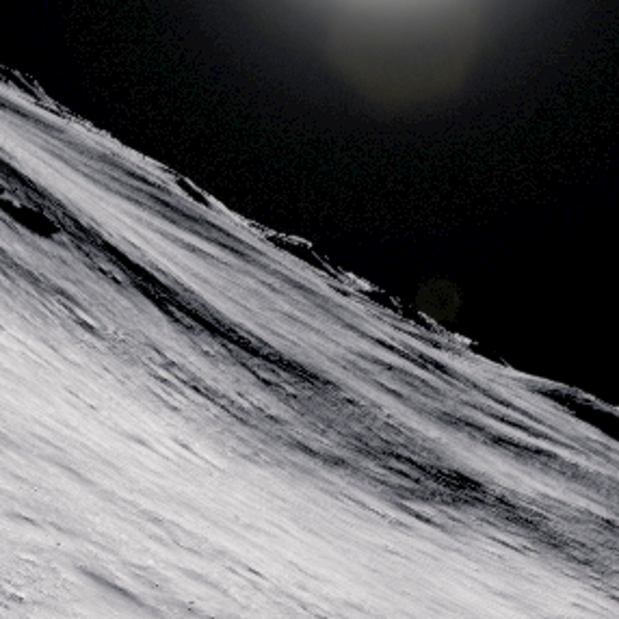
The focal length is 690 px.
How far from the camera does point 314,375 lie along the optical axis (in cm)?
5020

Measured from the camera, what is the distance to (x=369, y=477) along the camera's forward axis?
110 ft

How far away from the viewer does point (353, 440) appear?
1548 inches

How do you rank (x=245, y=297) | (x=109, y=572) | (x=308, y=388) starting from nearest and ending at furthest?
(x=109, y=572) → (x=308, y=388) → (x=245, y=297)

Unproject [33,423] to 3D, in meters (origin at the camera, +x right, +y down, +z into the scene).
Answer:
(-4.51, 2.04, 12.71)

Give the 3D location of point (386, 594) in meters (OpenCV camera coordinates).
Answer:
(1.70, 6.48, 14.94)

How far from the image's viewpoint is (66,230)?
42292 millimetres

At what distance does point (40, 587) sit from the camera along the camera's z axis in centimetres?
648

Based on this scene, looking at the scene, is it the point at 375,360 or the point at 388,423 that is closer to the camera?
the point at 388,423

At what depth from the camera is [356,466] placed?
34.5 meters

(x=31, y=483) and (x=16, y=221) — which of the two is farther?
(x=16, y=221)

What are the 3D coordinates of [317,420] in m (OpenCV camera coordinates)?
(0.55, 6.42, 39.15)

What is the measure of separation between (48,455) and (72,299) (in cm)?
2155

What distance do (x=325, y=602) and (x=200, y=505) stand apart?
3531mm

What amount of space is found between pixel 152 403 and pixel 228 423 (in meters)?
5.09

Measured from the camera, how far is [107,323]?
32.1 metres

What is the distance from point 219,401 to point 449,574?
1366 cm

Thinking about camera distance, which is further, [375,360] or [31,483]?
[375,360]

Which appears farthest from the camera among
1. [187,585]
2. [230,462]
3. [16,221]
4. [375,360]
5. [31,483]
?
[375,360]

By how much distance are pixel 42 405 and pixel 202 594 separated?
740 centimetres

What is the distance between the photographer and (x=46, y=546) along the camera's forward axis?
7.53 metres

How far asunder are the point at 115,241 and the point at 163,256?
10.5 m

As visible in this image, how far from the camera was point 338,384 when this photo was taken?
171 ft
